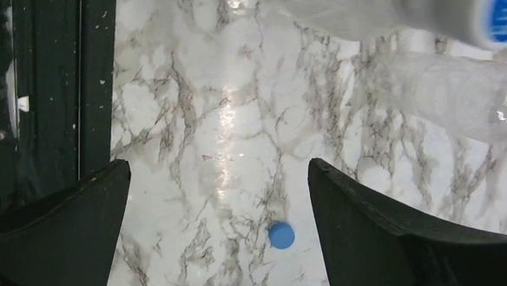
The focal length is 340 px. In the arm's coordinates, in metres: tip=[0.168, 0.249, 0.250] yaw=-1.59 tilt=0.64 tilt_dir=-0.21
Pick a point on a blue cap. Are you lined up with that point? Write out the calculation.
Blue cap: at (282, 234)
Going straight down, the gripper lands at: (195, 87)
Error right in the image ≈ 0.103 m
Error up in the image ≈ -0.189 m
Image right, in the arm's axes = (cos(yaw), sin(yaw)) = (cos(-1.59), sin(-1.59)) = (-0.019, -1.000)
Image up, in the arm's axes = (-sin(yaw), cos(yaw)) = (1.000, -0.019)
Move = error right × image right + error up × image up = 0.103 × (-0.019, -1.000) + (-0.189) × (1.000, -0.019) = (-0.191, -0.099) m
New position = tip + move = (0.168, 0.249) + (-0.191, -0.099) = (-0.023, 0.150) m
Distance to move = √((-0.191)² + (-0.099)²) = 0.215 m
Lined up (within 0.02 m)? 0.215 ≥ 0.02, so no
